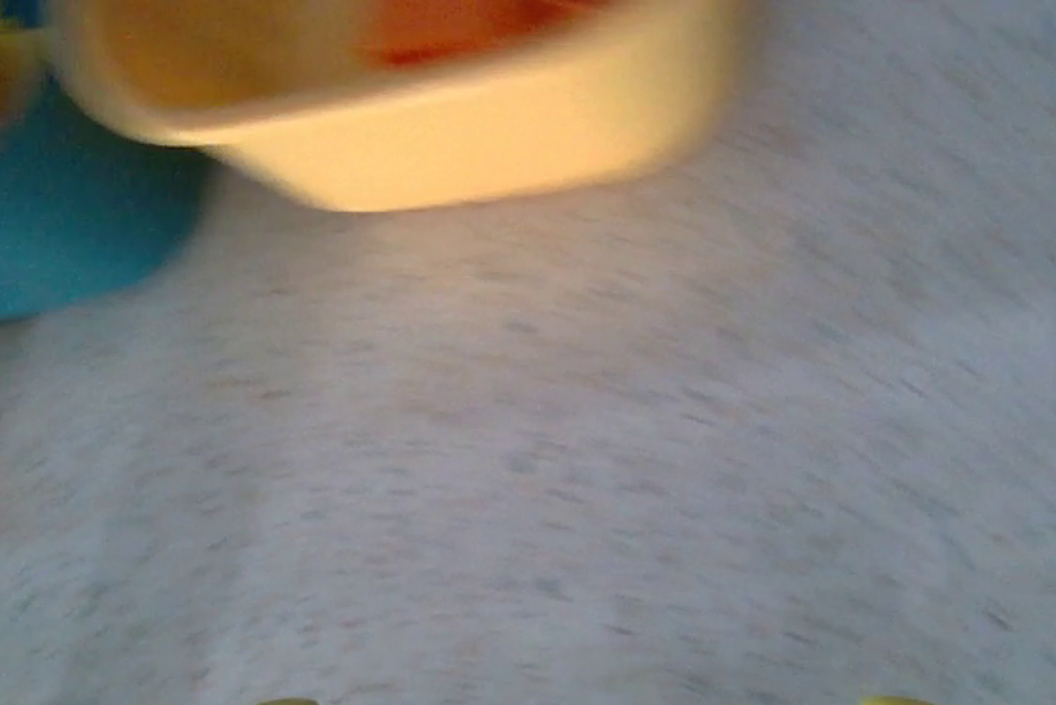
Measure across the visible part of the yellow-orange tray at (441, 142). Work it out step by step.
Physical span ≈ 15.7 cm
Edges: (82, 105), (718, 105)
Apparent span = 718 - 82 = 636 px
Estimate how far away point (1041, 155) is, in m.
0.161
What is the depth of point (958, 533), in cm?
15.6
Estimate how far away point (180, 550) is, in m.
0.220
